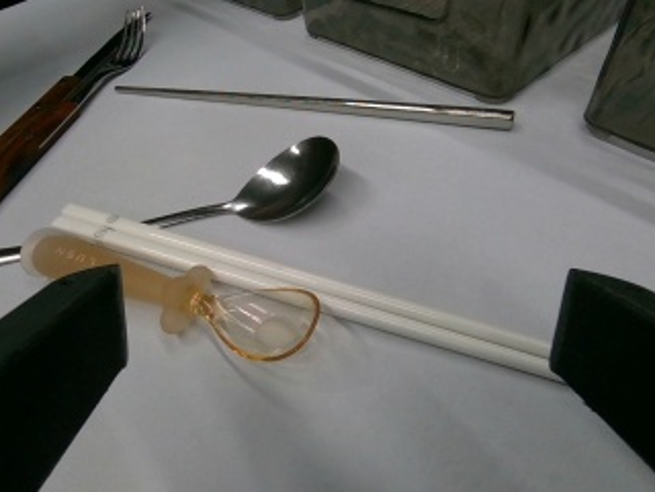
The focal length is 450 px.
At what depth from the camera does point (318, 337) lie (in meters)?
0.149

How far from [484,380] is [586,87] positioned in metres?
0.160

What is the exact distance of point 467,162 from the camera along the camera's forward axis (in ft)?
0.640

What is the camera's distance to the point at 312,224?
183mm

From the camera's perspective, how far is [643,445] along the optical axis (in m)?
0.075

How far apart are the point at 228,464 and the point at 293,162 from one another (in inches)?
4.41

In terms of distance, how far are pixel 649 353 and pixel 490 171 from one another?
127 mm

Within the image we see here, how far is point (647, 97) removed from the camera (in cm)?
17.3

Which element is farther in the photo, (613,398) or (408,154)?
(408,154)

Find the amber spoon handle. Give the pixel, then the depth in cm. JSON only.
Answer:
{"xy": [78, 257], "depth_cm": 16.3}

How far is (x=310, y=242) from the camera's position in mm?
176

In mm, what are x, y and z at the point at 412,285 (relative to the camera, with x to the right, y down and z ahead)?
(29, 14, 158)

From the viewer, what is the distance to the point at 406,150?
205 millimetres

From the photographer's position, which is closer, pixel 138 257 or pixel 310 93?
pixel 138 257

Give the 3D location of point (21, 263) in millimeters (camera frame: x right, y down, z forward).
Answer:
(-125, 7, 172)

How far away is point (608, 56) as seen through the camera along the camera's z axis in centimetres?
17.7

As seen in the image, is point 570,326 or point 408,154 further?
point 408,154

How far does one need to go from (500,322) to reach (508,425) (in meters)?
0.032
